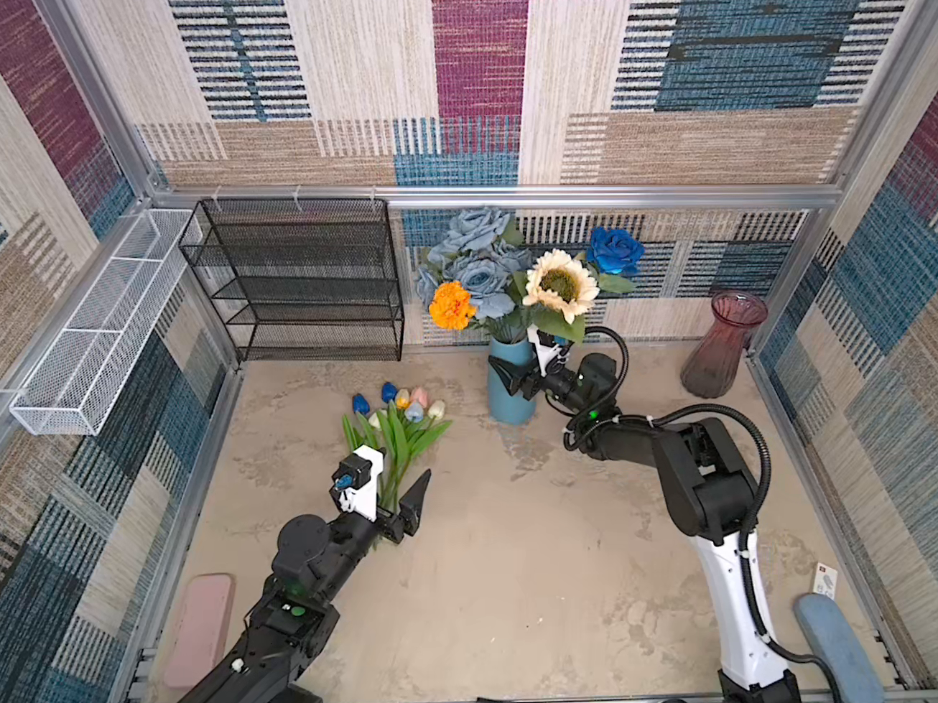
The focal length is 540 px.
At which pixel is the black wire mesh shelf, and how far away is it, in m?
(291, 278), 1.122 m
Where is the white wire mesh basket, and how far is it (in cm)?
(75, 383), 71.8 cm
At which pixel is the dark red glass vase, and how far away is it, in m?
(712, 370), 1.081 m
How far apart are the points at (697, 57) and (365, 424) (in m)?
0.823
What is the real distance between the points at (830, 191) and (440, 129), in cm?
69.5
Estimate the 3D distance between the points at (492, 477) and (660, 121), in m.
0.678
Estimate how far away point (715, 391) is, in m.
1.129
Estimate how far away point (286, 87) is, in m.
0.835
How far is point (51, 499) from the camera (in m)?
0.732
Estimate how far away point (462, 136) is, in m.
0.906
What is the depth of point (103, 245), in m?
0.842
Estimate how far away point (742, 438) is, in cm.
108.7
